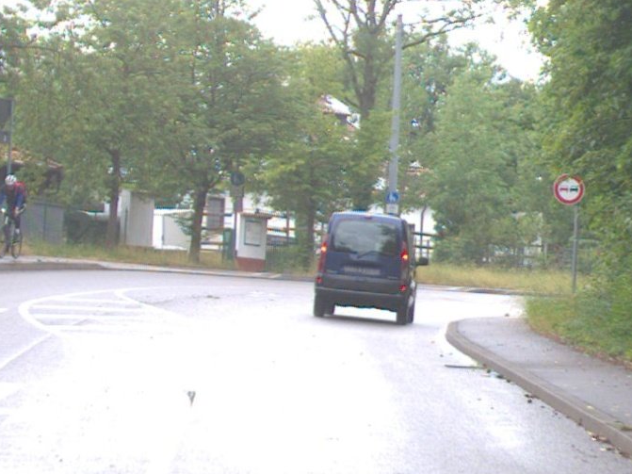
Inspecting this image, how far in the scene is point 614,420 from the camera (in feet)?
82.0

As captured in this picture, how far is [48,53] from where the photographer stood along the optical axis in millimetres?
74675

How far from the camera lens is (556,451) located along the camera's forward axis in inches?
856

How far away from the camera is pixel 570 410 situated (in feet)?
87.2
